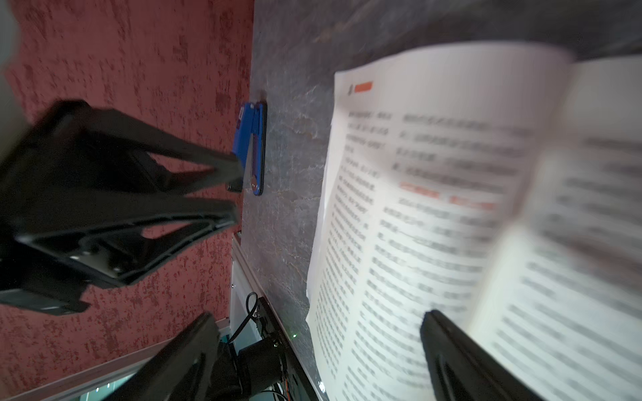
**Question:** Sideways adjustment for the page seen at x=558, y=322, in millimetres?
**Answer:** My estimate is 119 mm right.

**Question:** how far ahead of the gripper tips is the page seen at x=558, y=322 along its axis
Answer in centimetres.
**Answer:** Around 1.2 cm to go.

